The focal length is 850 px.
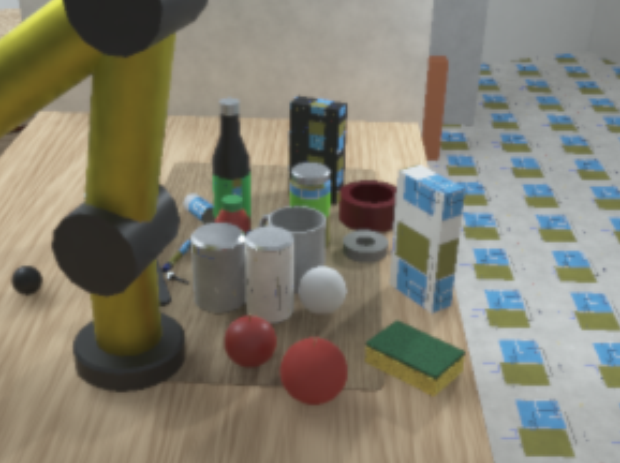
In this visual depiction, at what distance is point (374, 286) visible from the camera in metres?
1.268

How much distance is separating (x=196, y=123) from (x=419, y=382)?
984mm

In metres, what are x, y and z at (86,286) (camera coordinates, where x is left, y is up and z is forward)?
(0.257, -0.063, 0.987)

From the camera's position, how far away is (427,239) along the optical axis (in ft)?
3.842

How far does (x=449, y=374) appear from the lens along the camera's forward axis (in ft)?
3.453

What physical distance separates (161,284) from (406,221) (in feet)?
1.204

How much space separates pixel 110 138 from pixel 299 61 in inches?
38.23

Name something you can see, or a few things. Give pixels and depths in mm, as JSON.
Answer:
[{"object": "sponge", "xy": [415, 356], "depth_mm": 1058}, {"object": "can", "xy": [219, 266], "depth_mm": 1155}, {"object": "box", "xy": [425, 236], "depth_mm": 1174}]

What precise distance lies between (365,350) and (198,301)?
25.7cm

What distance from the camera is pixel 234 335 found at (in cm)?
105.9

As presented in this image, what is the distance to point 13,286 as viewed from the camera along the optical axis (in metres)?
1.214

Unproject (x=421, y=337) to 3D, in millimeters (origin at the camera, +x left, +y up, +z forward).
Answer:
(-144, -138, 1095)

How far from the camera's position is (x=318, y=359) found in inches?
38.91

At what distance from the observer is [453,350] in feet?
3.514

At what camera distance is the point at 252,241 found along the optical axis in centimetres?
113.1
